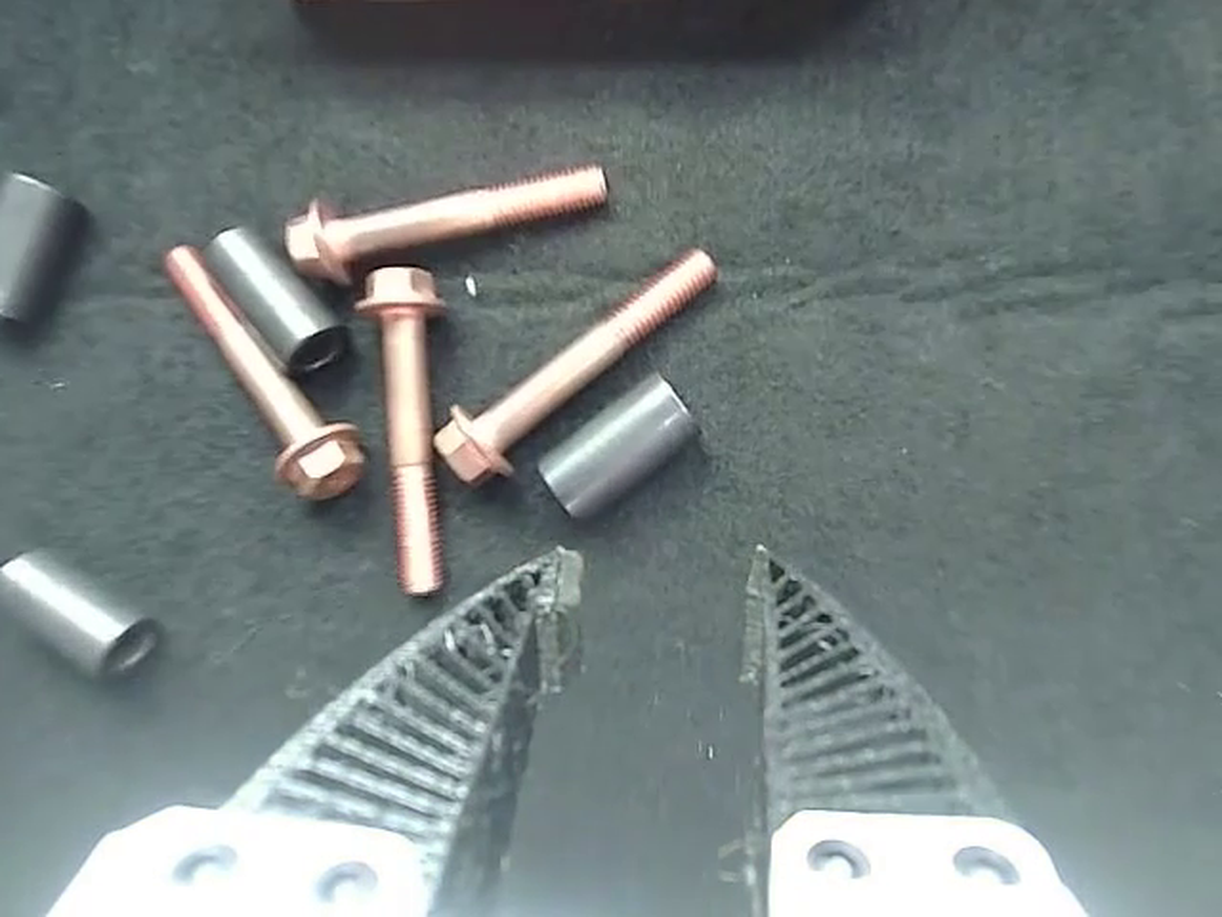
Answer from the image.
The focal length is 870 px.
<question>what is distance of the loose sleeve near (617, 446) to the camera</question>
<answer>Roughly 19.6 cm from the viewpoint.</answer>
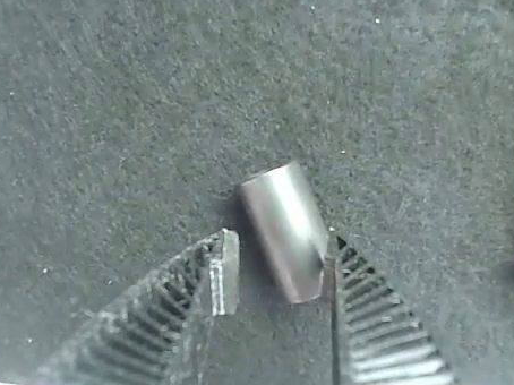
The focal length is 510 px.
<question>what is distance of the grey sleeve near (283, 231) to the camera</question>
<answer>Roughly 14.0 cm from the viewpoint.</answer>
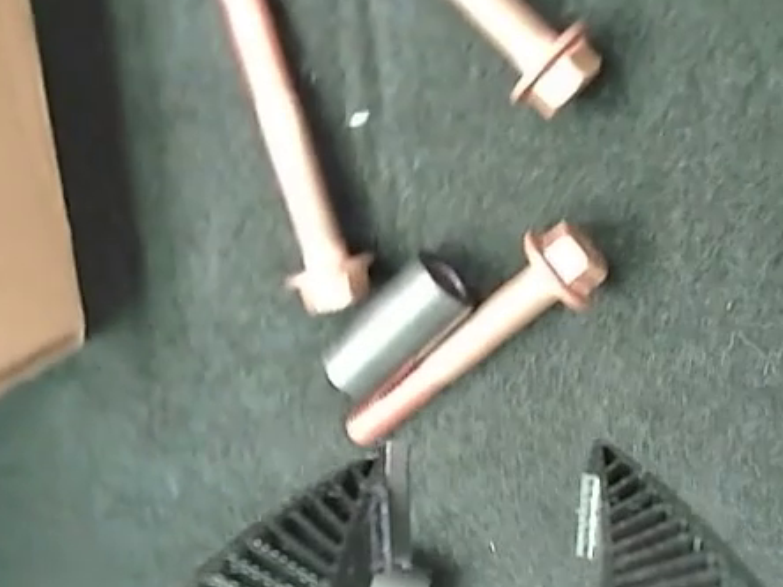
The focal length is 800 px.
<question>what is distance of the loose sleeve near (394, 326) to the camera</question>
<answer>Roughly 16.6 cm from the viewpoint.</answer>
